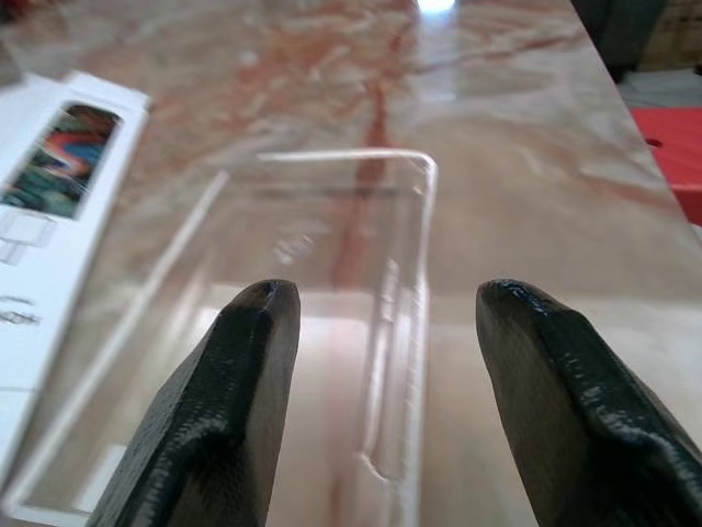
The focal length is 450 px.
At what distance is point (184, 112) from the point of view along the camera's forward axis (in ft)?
1.098

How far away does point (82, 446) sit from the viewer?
14.3 centimetres

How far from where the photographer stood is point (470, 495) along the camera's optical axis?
0.118 metres

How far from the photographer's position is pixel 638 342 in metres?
0.144

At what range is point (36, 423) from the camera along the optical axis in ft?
0.499

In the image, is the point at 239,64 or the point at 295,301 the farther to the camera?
the point at 239,64

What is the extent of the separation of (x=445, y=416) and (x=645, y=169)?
16.1cm

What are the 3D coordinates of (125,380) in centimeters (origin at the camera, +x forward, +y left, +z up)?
(16.0, 8.2, -4.3)

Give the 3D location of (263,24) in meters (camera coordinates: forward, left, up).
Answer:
(0.481, 0.097, 0.256)

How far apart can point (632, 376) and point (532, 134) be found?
20.7 centimetres

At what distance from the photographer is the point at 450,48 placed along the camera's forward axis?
0.351 meters

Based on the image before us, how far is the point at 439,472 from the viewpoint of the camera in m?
0.123

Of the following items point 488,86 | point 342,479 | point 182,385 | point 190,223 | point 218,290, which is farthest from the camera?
point 488,86

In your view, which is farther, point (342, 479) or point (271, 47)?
point (271, 47)

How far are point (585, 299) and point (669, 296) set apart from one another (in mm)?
28

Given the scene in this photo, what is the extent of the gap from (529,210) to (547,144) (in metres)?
0.059

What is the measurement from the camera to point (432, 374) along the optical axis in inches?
5.69

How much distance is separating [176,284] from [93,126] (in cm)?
17.0

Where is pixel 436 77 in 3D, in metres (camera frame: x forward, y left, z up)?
(0.316, -0.059, 0.130)

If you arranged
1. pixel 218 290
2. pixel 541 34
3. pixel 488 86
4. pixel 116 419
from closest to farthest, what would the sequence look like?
pixel 116 419 → pixel 218 290 → pixel 488 86 → pixel 541 34

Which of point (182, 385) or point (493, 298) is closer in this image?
point (182, 385)

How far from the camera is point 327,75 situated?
0.347 m
